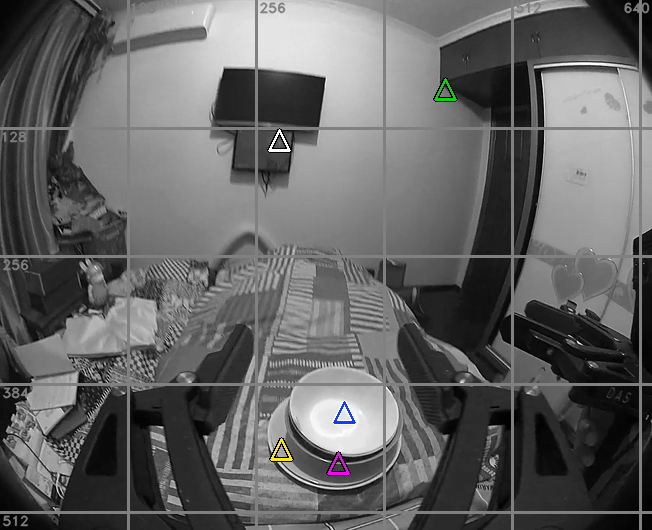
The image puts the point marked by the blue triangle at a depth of 0.314 m.
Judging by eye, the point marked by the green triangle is 1.698 m from the camera.
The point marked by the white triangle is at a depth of 1.492 m.
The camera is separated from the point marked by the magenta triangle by 0.211 m.
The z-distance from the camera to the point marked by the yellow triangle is 0.261 m.
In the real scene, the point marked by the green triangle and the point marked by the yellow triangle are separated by 2.597 m, point to point.
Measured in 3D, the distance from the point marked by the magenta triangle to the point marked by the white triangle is 1.672 m.
